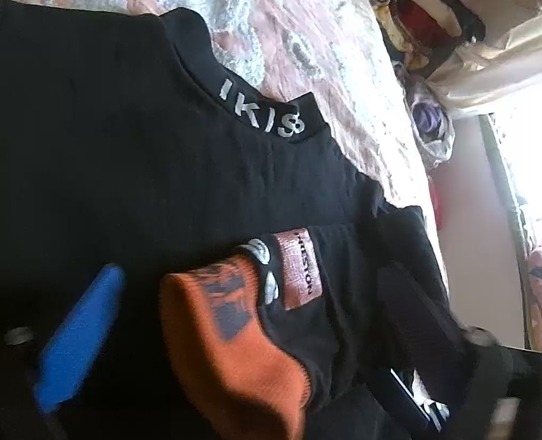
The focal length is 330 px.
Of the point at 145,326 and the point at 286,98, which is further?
the point at 286,98

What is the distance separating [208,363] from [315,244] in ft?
0.404

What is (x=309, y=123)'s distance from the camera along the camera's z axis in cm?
25.4

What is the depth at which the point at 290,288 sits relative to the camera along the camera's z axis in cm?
18.4

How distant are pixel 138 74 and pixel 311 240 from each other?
14.3cm

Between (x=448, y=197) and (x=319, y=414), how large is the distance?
1.707 meters

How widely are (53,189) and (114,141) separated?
0.112 feet

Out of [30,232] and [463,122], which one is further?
[463,122]

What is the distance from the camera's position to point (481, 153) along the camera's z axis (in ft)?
5.005

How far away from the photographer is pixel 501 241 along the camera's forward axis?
139.0cm

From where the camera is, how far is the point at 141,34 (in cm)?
13.4

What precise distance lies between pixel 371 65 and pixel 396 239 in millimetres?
411

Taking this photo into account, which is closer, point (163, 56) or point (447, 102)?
point (163, 56)

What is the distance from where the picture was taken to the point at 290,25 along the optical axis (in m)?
0.319

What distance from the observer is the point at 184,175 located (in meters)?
0.148

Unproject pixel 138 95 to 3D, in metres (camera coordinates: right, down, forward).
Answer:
(-0.060, -0.055, 0.133)

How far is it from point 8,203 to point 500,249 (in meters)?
1.812

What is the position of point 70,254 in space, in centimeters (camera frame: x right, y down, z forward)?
(-6.9, 1.4, 10.1)

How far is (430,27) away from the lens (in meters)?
1.379

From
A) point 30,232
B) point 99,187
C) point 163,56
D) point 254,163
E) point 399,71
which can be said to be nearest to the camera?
point 30,232

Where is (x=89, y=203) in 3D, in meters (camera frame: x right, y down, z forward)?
(-0.067, -0.005, 0.110)

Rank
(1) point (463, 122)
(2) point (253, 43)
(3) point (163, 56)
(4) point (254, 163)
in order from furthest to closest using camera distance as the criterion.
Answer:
1. (1) point (463, 122)
2. (2) point (253, 43)
3. (4) point (254, 163)
4. (3) point (163, 56)

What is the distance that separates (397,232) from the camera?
0.288 metres
